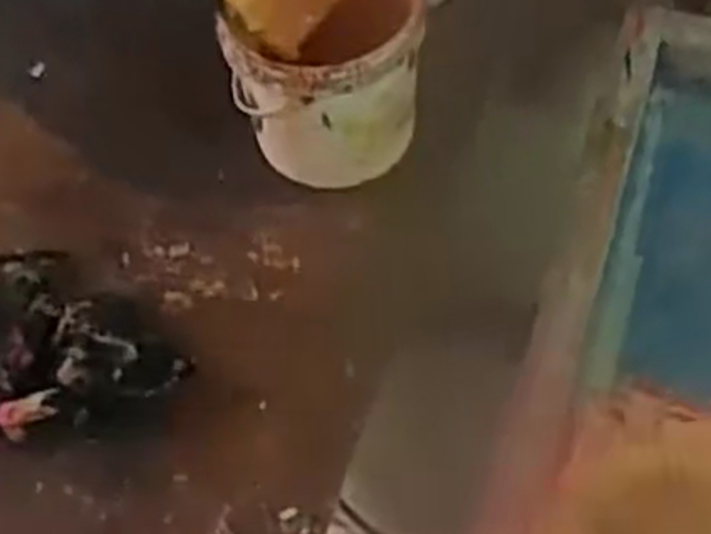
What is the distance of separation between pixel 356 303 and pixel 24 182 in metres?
0.255

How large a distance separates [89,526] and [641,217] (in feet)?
1.296

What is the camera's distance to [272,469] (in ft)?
2.083

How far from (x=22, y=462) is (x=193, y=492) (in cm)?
10.4

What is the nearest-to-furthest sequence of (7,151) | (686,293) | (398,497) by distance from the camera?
(686,293)
(7,151)
(398,497)

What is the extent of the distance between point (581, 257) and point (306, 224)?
0.617 feet

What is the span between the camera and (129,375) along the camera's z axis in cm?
65.5

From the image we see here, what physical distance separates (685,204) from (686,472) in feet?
0.657

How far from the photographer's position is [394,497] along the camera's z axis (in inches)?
45.01

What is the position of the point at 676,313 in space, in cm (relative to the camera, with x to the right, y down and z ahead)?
(20.3, 2.9, 67.9)

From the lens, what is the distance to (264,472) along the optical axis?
2.079 ft

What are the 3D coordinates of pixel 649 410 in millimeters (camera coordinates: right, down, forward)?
(174, 85, 635)

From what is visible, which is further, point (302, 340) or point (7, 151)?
point (7, 151)

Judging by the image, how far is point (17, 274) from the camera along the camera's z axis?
2.365 ft

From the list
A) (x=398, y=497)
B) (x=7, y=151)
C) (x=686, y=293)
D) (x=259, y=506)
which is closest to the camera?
(x=259, y=506)

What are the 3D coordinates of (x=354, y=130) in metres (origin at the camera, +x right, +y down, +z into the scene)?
(0.000, -0.085, 0.682)

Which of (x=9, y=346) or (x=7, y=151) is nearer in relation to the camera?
(x=9, y=346)

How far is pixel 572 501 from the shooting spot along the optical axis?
23.20 inches

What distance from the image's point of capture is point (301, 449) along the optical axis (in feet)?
2.110

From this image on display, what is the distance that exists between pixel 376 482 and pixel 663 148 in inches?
21.14

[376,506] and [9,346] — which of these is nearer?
[9,346]

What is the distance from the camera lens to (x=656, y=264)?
2.288 ft

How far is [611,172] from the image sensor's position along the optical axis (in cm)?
69.4
